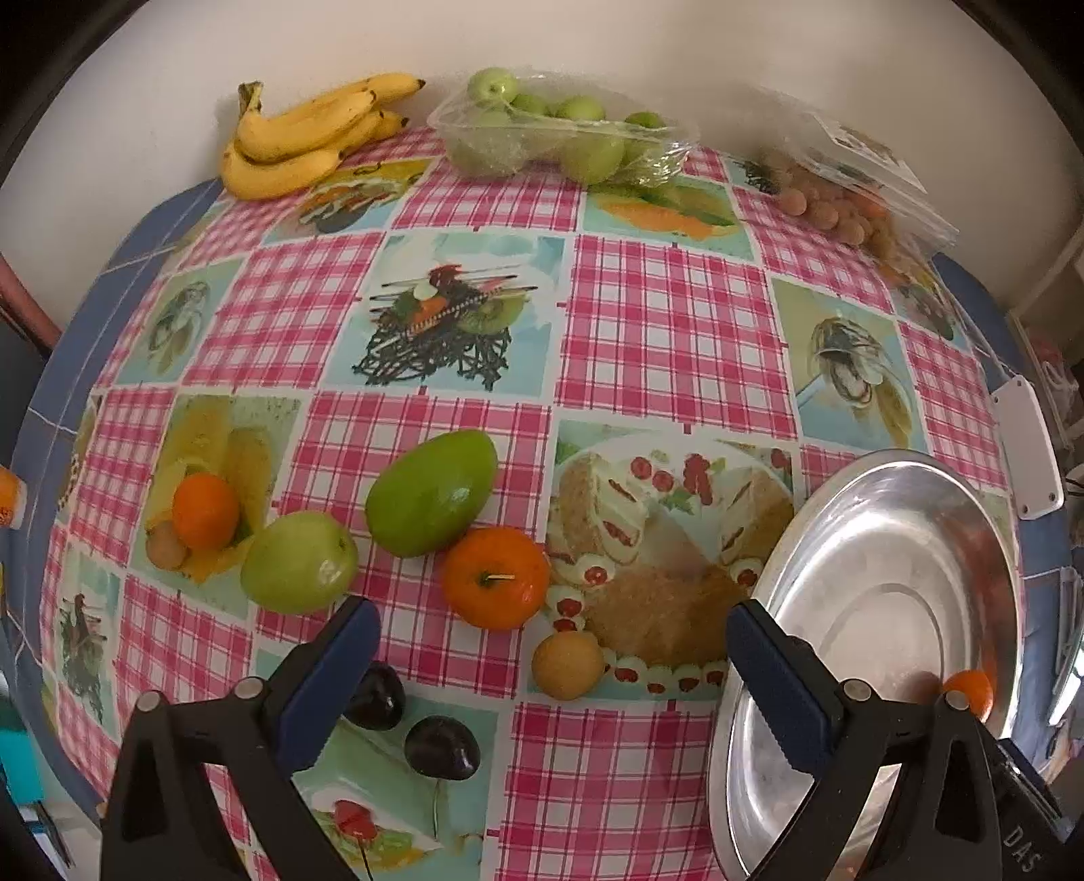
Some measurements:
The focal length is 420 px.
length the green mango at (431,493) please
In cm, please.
5.3 centimeters
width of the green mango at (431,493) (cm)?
3.5 centimeters
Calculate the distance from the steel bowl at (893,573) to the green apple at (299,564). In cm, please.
27.0 centimeters
